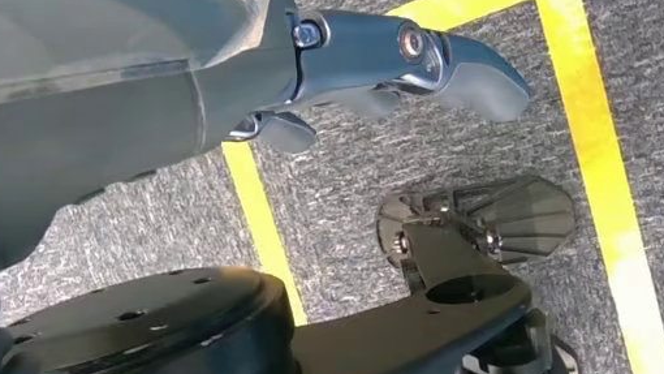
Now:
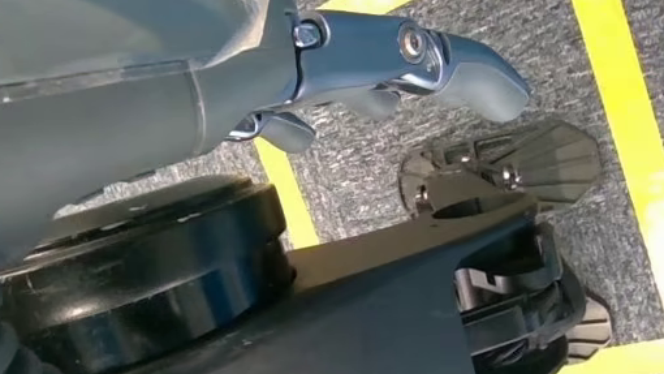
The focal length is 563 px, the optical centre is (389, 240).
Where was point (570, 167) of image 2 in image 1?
[546, 221]
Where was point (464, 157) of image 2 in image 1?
[443, 205]
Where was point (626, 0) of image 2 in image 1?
[604, 67]
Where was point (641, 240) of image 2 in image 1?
[609, 294]
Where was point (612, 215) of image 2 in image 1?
[583, 268]
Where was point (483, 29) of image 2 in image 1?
hidden
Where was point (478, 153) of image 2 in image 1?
[456, 202]
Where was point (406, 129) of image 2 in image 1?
[386, 173]
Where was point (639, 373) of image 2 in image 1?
out of view
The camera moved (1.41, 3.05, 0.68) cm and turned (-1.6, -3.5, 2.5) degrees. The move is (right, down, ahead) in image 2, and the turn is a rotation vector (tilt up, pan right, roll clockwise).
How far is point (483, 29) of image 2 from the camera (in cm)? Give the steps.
In image 1: hidden, so can't triangulate
Depth ≈ 55.6 cm
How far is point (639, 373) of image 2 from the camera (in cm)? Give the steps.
In image 1: out of view, so can't triangulate
Depth ≈ 61.3 cm
